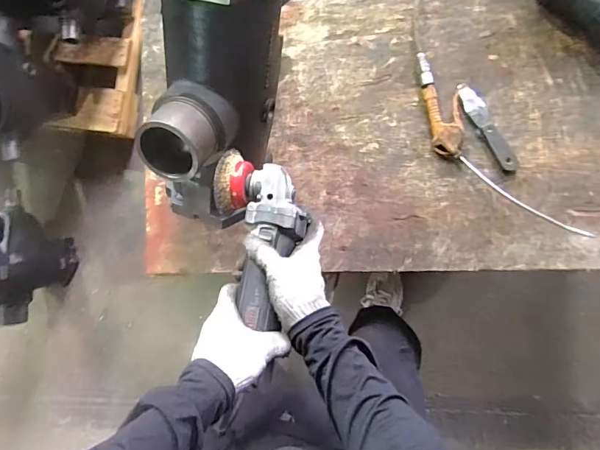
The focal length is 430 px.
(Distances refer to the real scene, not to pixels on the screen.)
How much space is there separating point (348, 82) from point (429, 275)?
66.5 centimetres

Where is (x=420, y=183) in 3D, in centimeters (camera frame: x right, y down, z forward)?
(22.6, -8.3, 85.2)

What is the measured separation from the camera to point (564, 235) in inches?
32.93

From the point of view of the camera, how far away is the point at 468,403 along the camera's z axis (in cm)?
131.8

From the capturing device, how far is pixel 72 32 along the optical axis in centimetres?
109.6

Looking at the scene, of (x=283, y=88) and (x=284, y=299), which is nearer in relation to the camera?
(x=284, y=299)

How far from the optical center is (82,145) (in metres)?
1.44

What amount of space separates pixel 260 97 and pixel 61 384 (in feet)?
4.71

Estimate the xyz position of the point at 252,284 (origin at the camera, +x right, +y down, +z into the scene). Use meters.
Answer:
(-0.058, 0.068, 0.506)

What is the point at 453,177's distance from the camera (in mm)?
853

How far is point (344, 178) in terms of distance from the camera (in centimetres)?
86.8

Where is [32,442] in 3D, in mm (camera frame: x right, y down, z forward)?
(-994, 797, 1540)

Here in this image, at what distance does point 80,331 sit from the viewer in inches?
59.93

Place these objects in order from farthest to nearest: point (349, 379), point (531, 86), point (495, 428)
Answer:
point (495, 428) > point (531, 86) > point (349, 379)

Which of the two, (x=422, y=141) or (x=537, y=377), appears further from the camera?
(x=537, y=377)

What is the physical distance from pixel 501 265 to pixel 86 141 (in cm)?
132.2

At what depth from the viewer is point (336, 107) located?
0.87m

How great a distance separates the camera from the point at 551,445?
1.29 m

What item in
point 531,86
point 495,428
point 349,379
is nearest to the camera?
point 349,379

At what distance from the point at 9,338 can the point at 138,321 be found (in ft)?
1.80

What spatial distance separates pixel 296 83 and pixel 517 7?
43.3cm

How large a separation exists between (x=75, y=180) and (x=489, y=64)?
1.35m

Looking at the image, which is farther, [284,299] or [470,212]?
[470,212]
